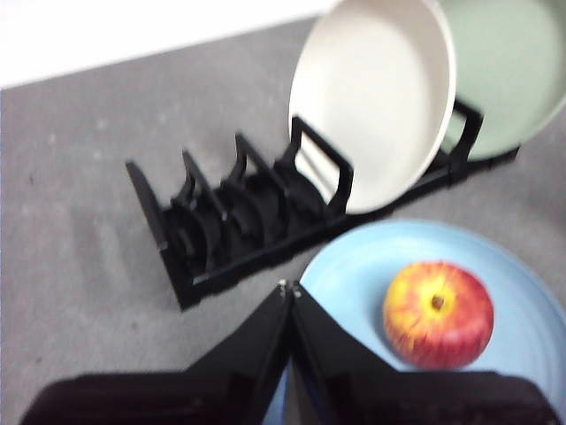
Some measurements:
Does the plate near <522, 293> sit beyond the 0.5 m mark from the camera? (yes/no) no
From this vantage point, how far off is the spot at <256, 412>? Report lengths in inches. 3.0 in
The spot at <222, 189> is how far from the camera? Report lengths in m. 0.425 m
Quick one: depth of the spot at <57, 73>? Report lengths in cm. 67.4 cm
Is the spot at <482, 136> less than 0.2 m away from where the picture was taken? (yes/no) no
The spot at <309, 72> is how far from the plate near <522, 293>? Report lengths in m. 0.299 m
